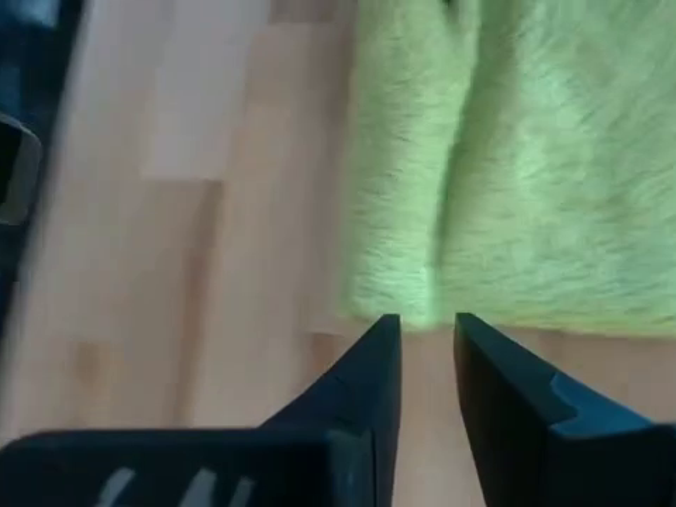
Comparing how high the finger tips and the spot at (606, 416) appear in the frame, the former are higher.
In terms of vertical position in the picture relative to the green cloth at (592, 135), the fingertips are further down.
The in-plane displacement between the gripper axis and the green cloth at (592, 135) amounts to 0.059 m to the right and 0.040 m up.
